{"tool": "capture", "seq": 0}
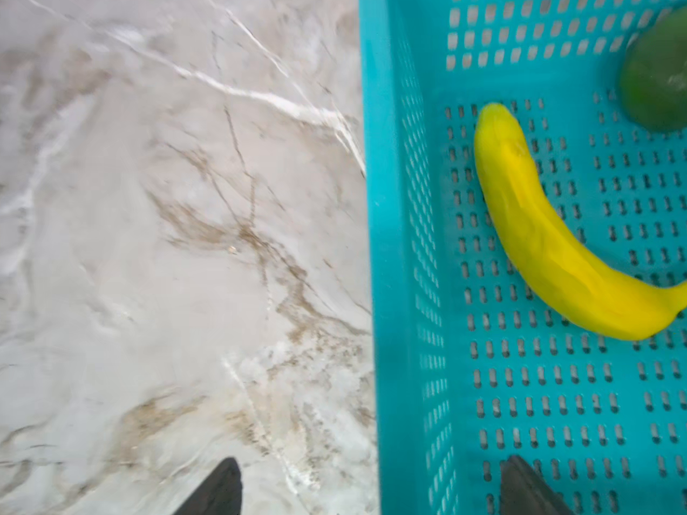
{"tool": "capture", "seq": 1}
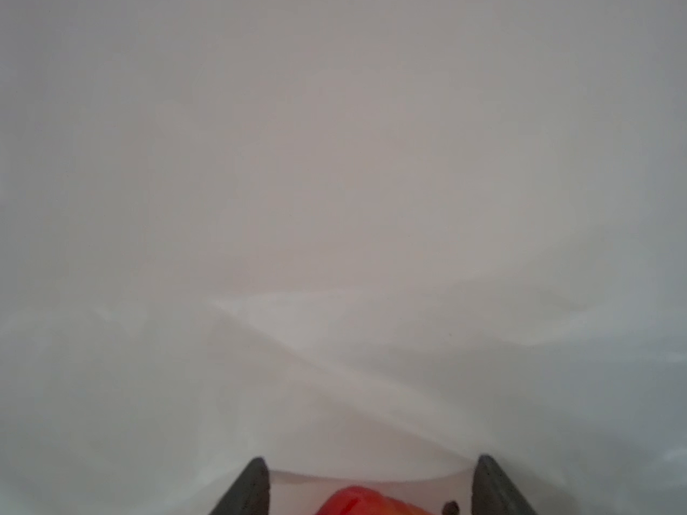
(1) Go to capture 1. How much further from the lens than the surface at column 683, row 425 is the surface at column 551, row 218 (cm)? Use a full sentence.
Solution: How much farther the surface at column 551, row 218 is than the surface at column 683, row 425 from the camera: 4.9 cm.
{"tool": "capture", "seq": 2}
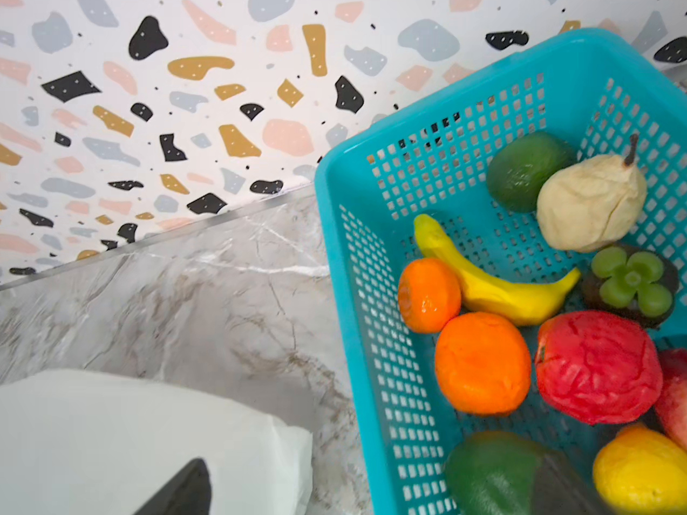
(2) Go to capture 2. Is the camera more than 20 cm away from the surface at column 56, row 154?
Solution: Yes
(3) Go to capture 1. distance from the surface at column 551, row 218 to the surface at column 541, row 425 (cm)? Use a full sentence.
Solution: The distance separating the surface at column 551, row 218 and the surface at column 541, row 425 is roughly 7.9 cm.
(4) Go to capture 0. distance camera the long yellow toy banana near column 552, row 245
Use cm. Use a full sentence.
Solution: Measured from the camera, the long yellow toy banana near column 552, row 245 is 18.1 cm away.
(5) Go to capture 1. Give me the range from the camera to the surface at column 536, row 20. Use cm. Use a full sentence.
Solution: In camera coordinates, the surface at column 536, row 20 has a depth of 20.9 cm.
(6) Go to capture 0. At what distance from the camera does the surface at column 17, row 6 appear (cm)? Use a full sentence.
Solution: The distance between the camera and the surface at column 17, row 6 comes out to 35.6 cm.
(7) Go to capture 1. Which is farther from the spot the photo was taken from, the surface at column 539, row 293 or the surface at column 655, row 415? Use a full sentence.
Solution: For the surface at column 539, row 293 versus the surface at column 655, row 415, the deeper object is the surface at column 539, row 293.
